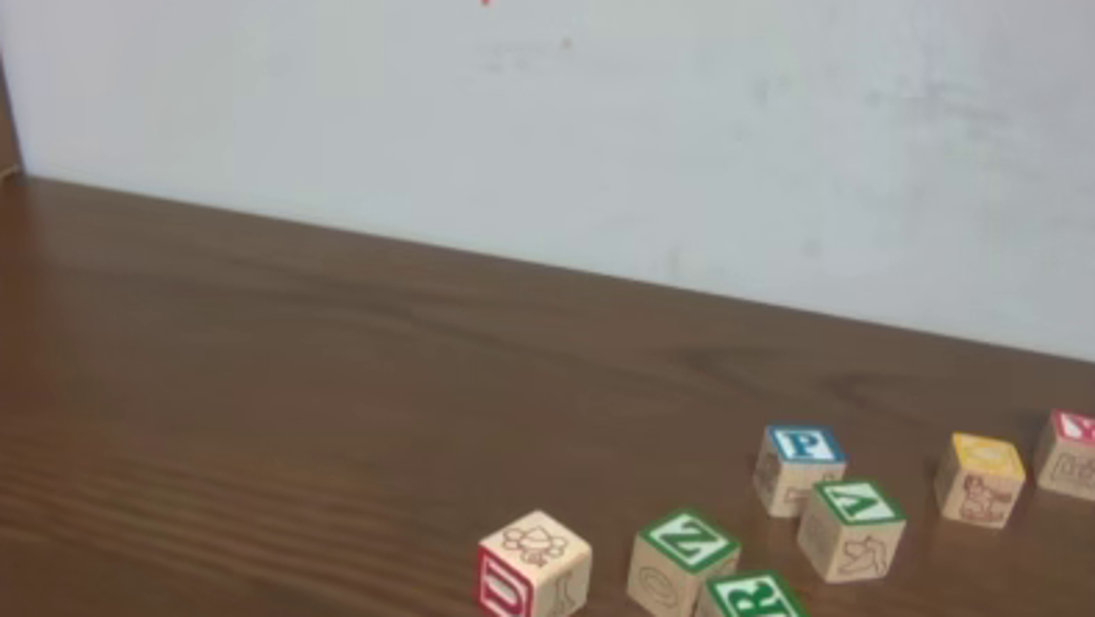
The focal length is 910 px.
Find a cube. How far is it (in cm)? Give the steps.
Location: (685, 554)
Edges: (644, 608), (708, 520)
Size in pixels = √((708 − 644)² + (608 − 520)²) = 109 px
Real size ≈ 4.1 cm
Depth = focal length × real size / size in pixels = 910 × 4.1 / 109 = 34.2 cm
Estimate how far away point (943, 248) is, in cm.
57.5
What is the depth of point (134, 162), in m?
0.648
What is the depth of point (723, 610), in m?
0.309
